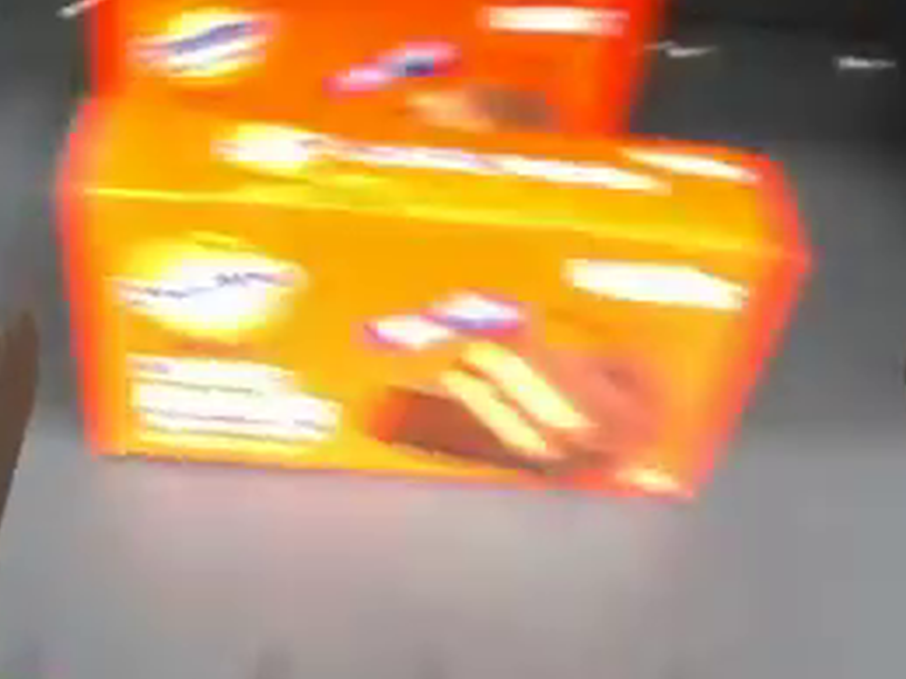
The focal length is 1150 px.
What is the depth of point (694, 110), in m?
0.49
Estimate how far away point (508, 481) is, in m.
0.35
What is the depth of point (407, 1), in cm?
40.4
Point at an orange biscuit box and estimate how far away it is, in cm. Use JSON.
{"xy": [432, 302], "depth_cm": 30.4}
